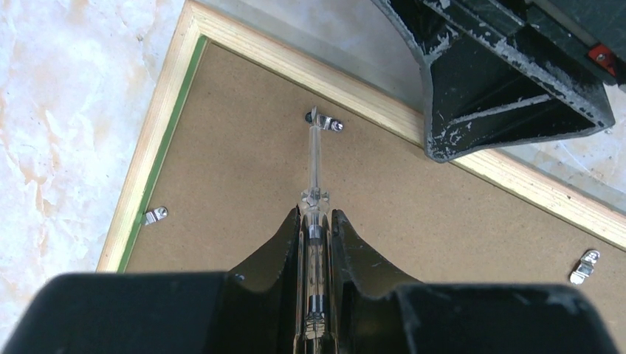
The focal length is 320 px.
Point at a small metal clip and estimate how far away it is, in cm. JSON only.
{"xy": [155, 214], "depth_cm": 21.6}
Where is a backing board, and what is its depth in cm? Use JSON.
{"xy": [457, 231], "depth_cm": 19.3}
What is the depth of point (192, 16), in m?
0.17
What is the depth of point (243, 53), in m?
0.18
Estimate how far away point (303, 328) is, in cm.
9.6
